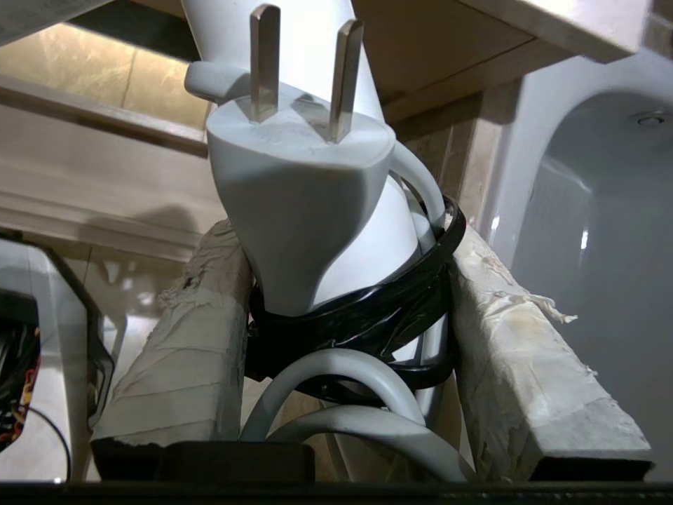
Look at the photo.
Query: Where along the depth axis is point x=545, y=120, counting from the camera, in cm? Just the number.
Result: 69.6
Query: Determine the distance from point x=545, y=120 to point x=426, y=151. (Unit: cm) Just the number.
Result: 17.7
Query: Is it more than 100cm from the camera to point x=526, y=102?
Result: No
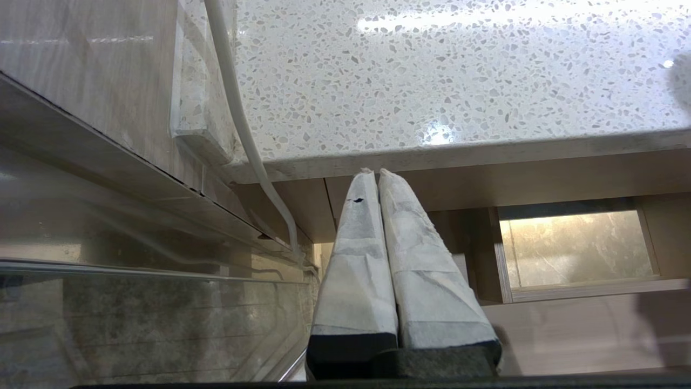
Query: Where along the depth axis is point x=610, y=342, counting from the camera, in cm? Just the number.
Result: 61.7
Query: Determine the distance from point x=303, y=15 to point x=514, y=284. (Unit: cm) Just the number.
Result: 62.3
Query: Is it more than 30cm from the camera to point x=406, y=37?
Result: No
